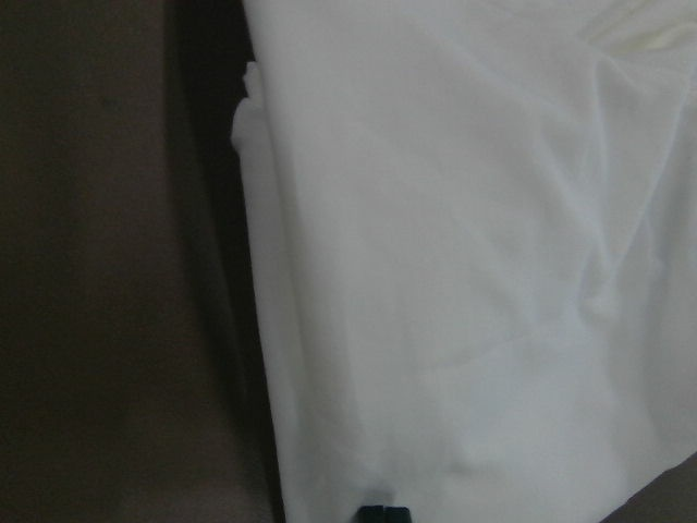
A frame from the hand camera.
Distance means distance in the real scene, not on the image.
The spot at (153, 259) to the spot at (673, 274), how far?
Roughly 29.5 cm
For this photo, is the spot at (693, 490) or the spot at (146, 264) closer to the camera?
The spot at (146, 264)
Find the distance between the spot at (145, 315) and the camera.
Roughly 15.2 cm
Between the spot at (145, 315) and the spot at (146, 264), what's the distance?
Roughly 1.5 cm
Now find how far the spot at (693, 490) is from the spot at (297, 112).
Roughly 37.1 cm
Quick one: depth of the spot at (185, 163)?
Roughly 15.7 cm
